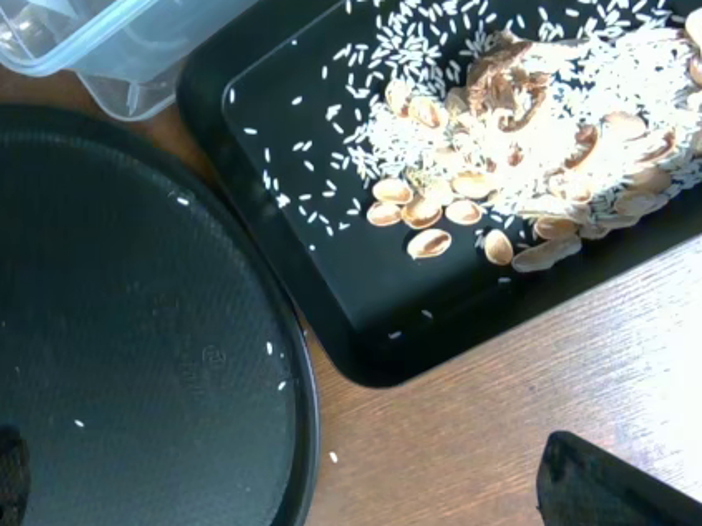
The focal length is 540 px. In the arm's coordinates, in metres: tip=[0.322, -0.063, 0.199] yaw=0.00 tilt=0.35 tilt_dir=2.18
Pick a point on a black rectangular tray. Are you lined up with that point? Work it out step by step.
Black rectangular tray: at (397, 311)
Where the gripper would land: (360, 272)
Error right in the image ≈ 0.020 m
Error up in the image ≈ -0.021 m
Image right, in the arm's axes = (cos(yaw), sin(yaw)) = (cos(0.00), sin(0.00)) = (1.000, 0.000)
Image up, in the arm's axes = (-sin(yaw), cos(yaw)) = (0.000, 1.000)
Move = error right × image right + error up × image up = 0.020 × (1.000, 0.000) + (-0.021) × (0.000, 1.000) = (0.020, -0.021) m
New position = tip + move = (0.322, -0.063) + (0.020, -0.021) = (0.342, -0.084) m
Length of the move = √(0.020² + (-0.021)²) = 0.029 m
Lined up (within 0.02 m)? 0.029 ≥ 0.02, so no
